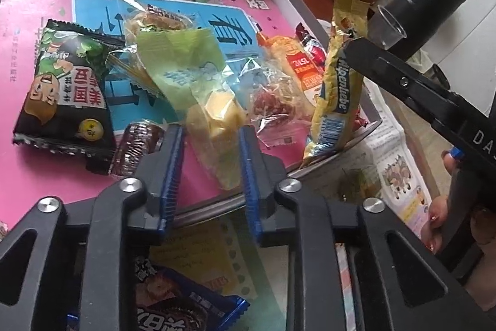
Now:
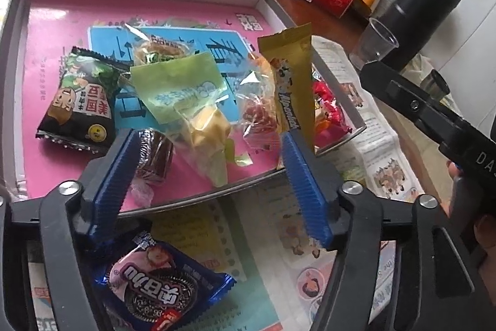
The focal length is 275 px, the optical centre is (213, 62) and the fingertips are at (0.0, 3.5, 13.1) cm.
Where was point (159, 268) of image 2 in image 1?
[161, 301]
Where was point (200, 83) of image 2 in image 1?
[203, 63]
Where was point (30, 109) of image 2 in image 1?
out of view
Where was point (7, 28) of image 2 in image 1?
out of view
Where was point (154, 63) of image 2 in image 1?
[158, 33]
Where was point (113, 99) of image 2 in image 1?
[102, 84]
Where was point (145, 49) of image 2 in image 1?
[140, 21]
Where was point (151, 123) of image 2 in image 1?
[147, 112]
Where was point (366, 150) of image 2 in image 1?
[375, 145]
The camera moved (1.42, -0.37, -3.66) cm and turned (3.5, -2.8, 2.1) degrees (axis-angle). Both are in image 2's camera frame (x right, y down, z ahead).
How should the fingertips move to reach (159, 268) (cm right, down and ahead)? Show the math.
Same point in image 1: (161, 301)
Lens distortion: too large to triangulate
Depth by eye ≈ 11.0 cm
Right of the camera ≈ -2.8 cm
Down from the camera ≈ 10.6 cm
From the fingertips = (right, down, depth) - fingertips = (-2.8, 10.6, 11.0) - (0.0, 3.5, 13.1) = (-2.8, 7.1, -2.1) cm
Between the fingers? no
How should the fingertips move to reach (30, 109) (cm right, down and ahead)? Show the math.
Same point in image 1: out of view, so can't triangulate
Depth by eye ≈ 15.4 cm
Right of the camera ≈ -12.3 cm
Down from the camera ≈ 3.2 cm
From the fingertips = (right, down, depth) - fingertips = (-12.3, 3.2, 15.4) - (0.0, 3.5, 13.1) = (-12.3, -0.3, 2.3) cm
Between the fingers? no
